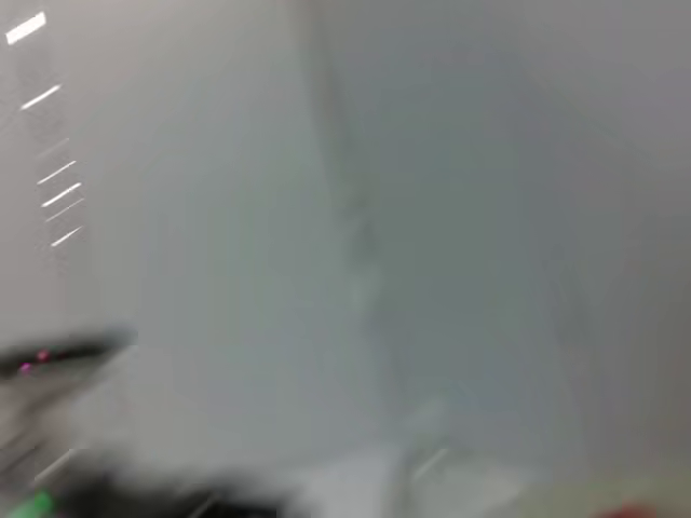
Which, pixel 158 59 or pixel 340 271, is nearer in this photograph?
pixel 158 59

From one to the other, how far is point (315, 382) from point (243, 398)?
0.343ft

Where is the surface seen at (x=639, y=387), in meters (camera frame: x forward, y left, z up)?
(0.622, -0.270, -0.120)

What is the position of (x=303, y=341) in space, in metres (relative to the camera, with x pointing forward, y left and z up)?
(0.915, 0.069, -0.114)

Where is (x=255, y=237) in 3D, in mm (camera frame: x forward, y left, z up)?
(887, 133, 31)

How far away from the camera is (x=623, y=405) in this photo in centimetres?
64.3

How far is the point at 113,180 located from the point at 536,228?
0.509 m

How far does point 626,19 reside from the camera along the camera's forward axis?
559 mm

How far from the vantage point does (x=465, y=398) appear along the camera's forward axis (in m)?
0.856

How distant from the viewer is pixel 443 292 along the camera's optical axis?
33.18 inches

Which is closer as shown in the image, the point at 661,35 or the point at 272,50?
the point at 661,35

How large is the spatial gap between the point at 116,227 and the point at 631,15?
0.611 meters

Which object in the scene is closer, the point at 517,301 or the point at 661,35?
the point at 661,35

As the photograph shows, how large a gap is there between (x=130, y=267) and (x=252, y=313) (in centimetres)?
16.8

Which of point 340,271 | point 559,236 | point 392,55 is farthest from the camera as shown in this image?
point 340,271

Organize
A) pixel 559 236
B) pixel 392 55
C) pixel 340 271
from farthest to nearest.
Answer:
pixel 340 271 > pixel 392 55 > pixel 559 236

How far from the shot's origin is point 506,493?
0.690 metres

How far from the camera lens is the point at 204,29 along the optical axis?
835 mm

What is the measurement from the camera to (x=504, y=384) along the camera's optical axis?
788mm

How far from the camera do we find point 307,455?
35.86 inches

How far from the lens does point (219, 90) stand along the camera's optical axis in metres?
0.846

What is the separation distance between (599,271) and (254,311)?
45.2 cm

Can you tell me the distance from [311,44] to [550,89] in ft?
0.988
